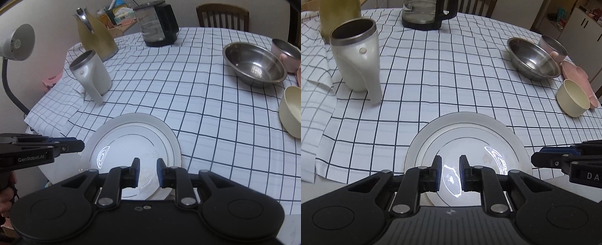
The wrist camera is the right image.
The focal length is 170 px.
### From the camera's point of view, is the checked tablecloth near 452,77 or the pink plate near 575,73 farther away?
The pink plate

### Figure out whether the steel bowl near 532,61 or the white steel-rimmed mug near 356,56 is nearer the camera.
The white steel-rimmed mug

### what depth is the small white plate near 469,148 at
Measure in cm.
About 27.7 centimeters

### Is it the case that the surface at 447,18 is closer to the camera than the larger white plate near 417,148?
No

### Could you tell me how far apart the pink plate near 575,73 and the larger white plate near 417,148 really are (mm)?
About 683 millimeters

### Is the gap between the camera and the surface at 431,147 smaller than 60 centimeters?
Yes

